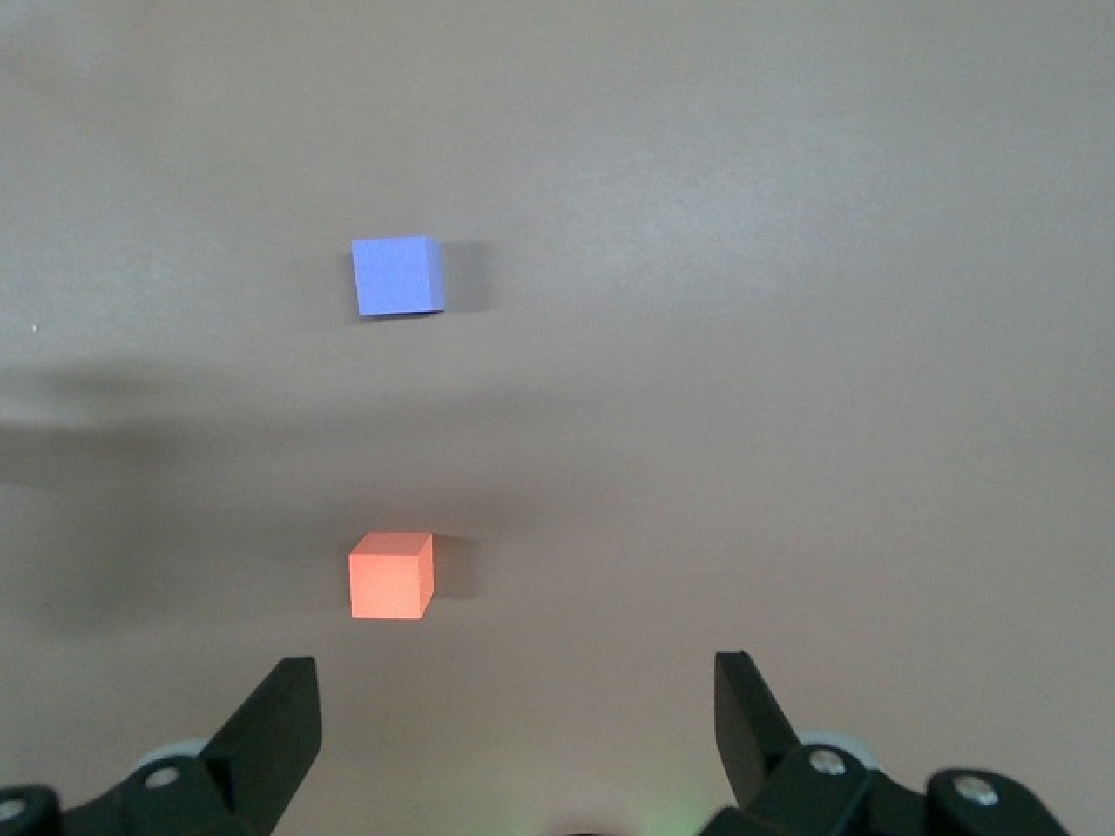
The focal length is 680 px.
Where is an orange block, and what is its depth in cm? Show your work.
Position in the image: (389, 565)
Edges: (391, 533), (391, 617)
Apparent span = 617 - 533 = 84 px
Real span ≈ 7.5 cm
Depth = focal length * real span / apparent span = 680 * 7.5 / 84 = 60.7 cm
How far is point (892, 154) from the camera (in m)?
0.570
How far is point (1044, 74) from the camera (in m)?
0.555
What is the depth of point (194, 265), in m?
0.599
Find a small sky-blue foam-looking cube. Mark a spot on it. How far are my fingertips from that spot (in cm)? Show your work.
Where the fingertips would meet: pixel (517, 666), depth ≈ 16.4 cm
Small sky-blue foam-looking cube: pixel (396, 269), depth ≈ 54.1 cm
Ahead = object depth - fingertip depth = 54.1 - 16.4 = 37.7 cm
Right of the fingertips ≈ -12.2 cm
Down from the fingertips ≈ -18.2 cm
Straight-line distance = sqrt(ahead^2 + right^2 + down^2) = sqrt(37.7^2 + (-12.2)^2 + (-18.2)^2) = 43.6 cm
